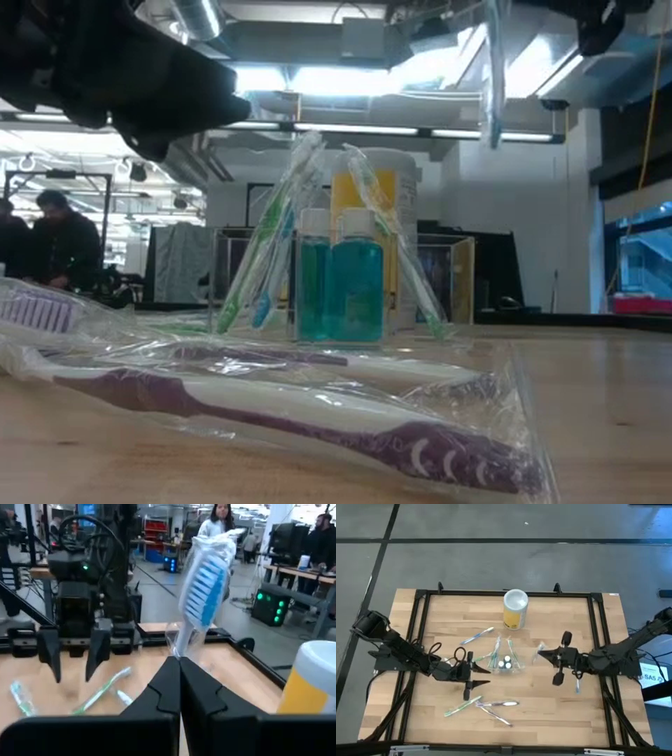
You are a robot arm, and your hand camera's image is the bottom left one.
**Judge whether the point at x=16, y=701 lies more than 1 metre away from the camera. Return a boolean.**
false

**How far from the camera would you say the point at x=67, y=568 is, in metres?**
0.349

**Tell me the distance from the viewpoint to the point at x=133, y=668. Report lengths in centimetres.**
59.3

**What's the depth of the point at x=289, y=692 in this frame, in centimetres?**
30.7

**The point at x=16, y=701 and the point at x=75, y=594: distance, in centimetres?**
27.6

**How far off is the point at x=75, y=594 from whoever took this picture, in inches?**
12.5

